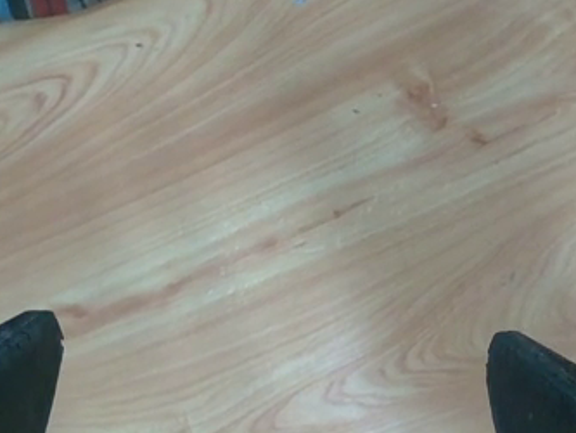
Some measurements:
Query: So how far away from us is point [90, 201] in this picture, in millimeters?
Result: 395
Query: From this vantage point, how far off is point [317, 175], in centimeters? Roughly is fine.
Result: 38
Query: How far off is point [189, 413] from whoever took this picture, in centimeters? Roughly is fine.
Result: 39
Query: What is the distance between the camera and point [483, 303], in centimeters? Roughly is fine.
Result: 36
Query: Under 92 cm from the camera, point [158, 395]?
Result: yes
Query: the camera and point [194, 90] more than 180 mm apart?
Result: yes
